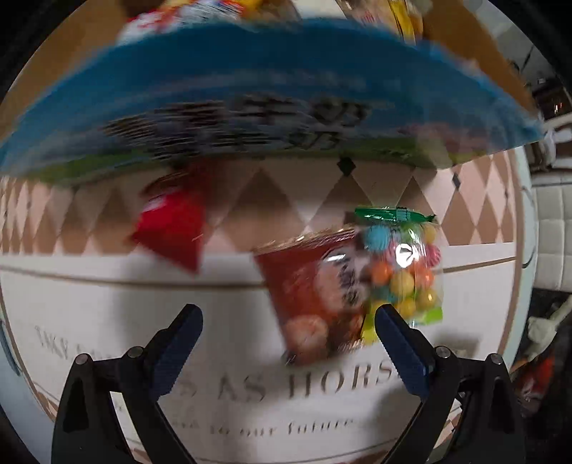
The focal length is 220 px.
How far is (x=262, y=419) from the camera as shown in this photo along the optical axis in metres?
0.140

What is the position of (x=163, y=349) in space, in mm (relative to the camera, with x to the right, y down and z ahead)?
(-49, 41, 70)

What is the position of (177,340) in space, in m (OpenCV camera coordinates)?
(-0.048, 0.041, 0.080)

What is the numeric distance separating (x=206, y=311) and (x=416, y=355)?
12.5 cm

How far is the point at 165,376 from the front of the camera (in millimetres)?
65

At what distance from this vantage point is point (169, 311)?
13.3 cm

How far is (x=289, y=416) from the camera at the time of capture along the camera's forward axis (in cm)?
14.2

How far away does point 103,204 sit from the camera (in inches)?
4.97

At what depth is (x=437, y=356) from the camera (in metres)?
0.061

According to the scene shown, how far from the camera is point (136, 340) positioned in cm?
12.9

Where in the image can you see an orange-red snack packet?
(307, 293)

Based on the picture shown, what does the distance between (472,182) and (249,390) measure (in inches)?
12.51

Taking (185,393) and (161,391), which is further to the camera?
(185,393)

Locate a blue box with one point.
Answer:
(250, 100)

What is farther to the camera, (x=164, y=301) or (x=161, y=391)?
(x=164, y=301)

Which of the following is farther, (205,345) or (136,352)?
(205,345)

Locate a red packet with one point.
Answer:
(175, 228)

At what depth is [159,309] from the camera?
132mm

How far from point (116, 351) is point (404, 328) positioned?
21.0 cm

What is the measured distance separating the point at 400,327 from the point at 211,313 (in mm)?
114
